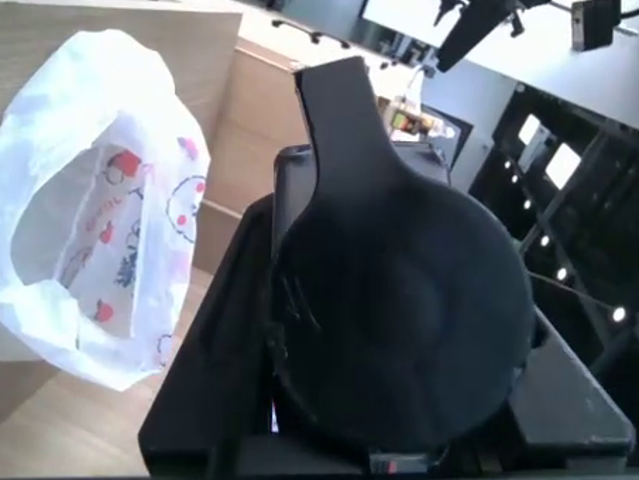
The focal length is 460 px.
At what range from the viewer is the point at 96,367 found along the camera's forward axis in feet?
1.577

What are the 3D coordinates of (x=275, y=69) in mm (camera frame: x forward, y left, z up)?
(749, 71, 278)

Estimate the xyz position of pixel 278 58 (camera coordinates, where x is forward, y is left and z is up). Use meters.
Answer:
(0.748, 0.066, 0.296)

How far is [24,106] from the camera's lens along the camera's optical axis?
1.143ft

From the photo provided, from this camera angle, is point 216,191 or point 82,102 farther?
point 216,191

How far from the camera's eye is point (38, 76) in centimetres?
35.8

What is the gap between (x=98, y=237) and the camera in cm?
53.9

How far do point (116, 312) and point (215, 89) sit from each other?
39.8 centimetres

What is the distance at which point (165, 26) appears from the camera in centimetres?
52.1

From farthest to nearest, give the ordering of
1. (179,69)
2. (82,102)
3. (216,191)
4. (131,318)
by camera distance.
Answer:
(216,191), (179,69), (131,318), (82,102)

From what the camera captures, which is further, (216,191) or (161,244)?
(216,191)

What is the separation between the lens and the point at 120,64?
37.0cm

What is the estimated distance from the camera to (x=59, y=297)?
489 millimetres

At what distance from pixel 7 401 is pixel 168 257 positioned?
0.881ft

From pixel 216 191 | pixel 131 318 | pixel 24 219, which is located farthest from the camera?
pixel 216 191

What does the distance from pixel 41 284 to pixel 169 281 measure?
0.416ft

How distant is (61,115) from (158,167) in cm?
14.3

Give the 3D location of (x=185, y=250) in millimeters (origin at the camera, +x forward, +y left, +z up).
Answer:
(512, 149, -12)

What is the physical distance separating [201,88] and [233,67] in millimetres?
103

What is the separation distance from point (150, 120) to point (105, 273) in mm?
189

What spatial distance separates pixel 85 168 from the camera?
49.0 centimetres

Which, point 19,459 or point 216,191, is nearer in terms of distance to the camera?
point 19,459

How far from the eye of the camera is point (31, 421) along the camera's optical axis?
0.549 metres
